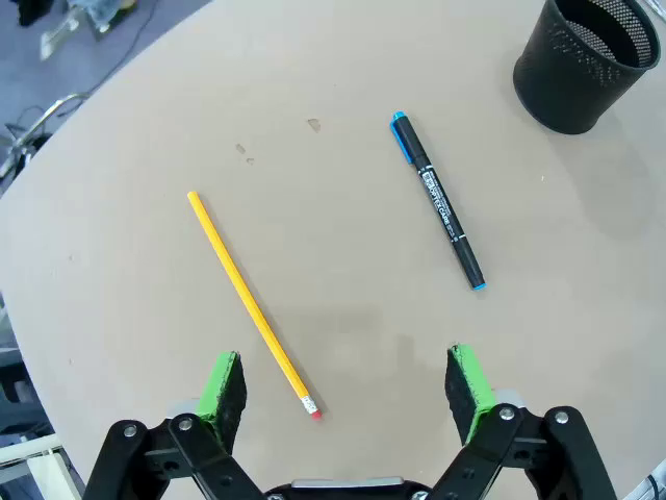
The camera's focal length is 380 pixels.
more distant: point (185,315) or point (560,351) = point (185,315)
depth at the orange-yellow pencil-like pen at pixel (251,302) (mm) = 258
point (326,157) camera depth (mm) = 264
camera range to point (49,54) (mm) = 1570
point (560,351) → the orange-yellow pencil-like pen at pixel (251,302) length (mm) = 221
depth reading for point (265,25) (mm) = 286
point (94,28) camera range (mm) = 1525
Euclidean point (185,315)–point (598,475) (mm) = 269
